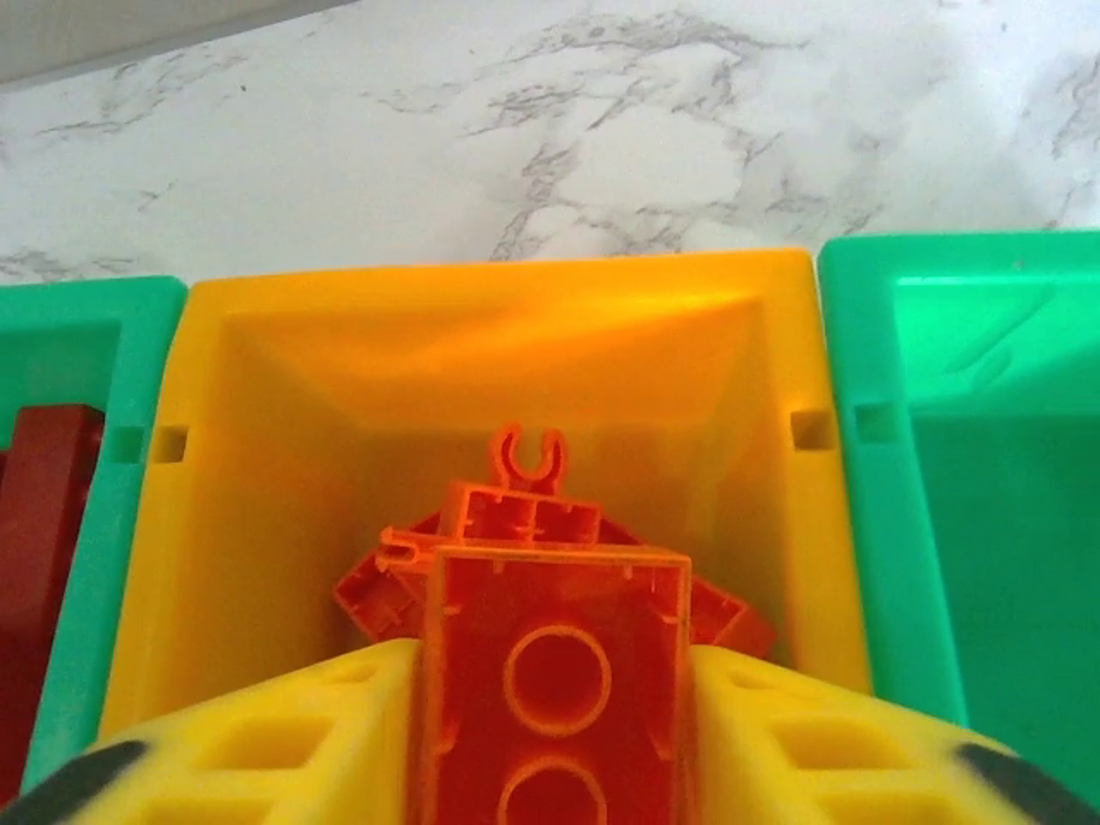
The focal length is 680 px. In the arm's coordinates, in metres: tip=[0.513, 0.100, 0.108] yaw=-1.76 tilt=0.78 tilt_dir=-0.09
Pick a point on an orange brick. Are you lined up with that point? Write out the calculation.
Orange brick: at (554, 671)
Going straight down, the gripper lands at: (554, 679)
Gap right in the image ~ 0.001 m
Gap up in the image ~ 0.001 m
Image right, in the arm's axes = (cos(yaw), sin(yaw)) = (cos(-1.76), sin(-1.76)) = (-0.188, -0.982)
Image up, in the arm's axes = (-sin(yaw), cos(yaw)) = (0.982, -0.188)
Move = gap right * image right + gap up * image up = 0.001 * (-0.188, -0.982) + 0.001 * (0.982, -0.188) = (0.001, -0.001) m
Goal = tip + move = (0.513, 0.100) + (0.001, -0.001) = (0.514, 0.099) m
Length of the move = sqrt(0.001**2 + (-0.001)**2) = 0.001 m
Lined up (within 0.02 m)? 0.001 < 0.02, so yes
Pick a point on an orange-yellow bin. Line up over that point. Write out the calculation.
Orange-yellow bin: at (258, 396)
Going straight down, the gripper lands at: (554, 679)
Gap right in the image ~ -0.062 m
Gap up in the image ~ 0.052 m
Image right, in the arm's axes = (cos(yaw), sin(yaw)) = (cos(-1.76), sin(-1.76)) = (-0.188, -0.982)
Image up, in the arm's axes = (-sin(yaw), cos(yaw)) = (0.982, -0.188)
Move = gap right * image right + gap up * image up = -0.062 * (-0.188, -0.982) + 0.052 * (0.982, -0.188) = (0.063, 0.051) m
Goal = tip + move = (0.513, 0.100) + (0.063, 0.051) = (0.576, 0.151) m
Length of the move = sqrt(0.063**2 + 0.051**2) = 0.081 m
Lined up already (within 0.02 m)? 0.081 >= 0.02, so no
